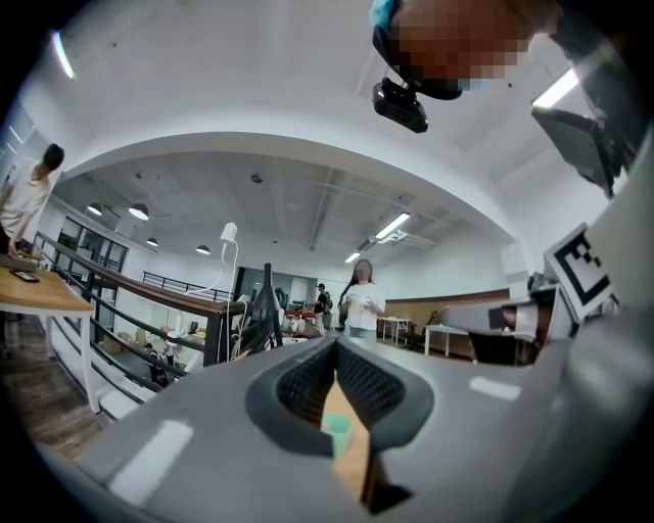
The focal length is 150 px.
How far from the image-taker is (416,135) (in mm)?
1369

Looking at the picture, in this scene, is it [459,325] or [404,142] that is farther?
[404,142]

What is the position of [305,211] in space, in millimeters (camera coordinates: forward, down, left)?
(4097, -1354, 684)

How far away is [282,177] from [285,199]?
0.74 meters

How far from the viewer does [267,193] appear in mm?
3414

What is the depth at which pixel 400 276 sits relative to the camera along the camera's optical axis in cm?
478.9

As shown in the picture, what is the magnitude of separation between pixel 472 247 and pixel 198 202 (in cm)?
719.4

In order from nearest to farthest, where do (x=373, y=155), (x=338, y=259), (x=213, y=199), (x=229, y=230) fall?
(x=229, y=230)
(x=373, y=155)
(x=213, y=199)
(x=338, y=259)

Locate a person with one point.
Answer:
(361,297)

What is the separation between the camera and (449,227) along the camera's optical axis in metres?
3.28

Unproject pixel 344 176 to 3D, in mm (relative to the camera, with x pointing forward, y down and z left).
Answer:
(2660, -1591, -281)

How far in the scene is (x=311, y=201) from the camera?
12.046 ft

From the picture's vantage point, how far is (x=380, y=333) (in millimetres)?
4898

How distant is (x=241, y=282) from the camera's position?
5259mm

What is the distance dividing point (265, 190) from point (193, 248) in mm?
4049

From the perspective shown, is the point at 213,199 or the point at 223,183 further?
the point at 213,199

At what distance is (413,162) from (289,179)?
8.510 feet

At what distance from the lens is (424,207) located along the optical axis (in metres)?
3.14
